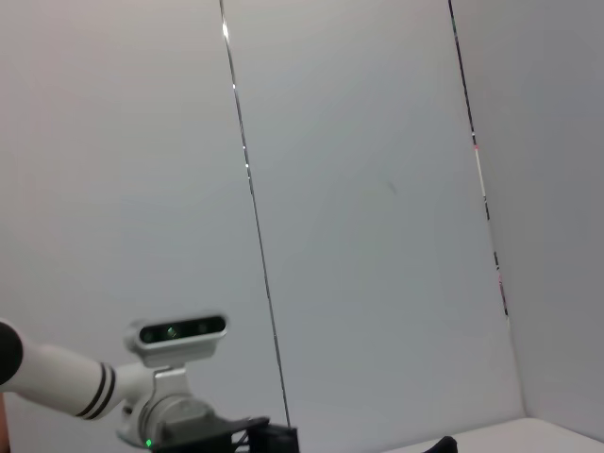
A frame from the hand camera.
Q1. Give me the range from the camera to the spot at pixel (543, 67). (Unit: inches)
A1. 31.8 in.

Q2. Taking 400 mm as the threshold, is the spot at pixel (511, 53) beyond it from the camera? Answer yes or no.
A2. Yes.

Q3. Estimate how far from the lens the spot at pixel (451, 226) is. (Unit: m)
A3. 0.955 m.

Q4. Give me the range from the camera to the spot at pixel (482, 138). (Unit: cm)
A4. 96.0 cm.

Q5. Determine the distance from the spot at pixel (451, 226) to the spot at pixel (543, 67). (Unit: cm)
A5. 28.2 cm.

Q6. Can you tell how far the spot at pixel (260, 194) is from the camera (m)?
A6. 0.882 m.

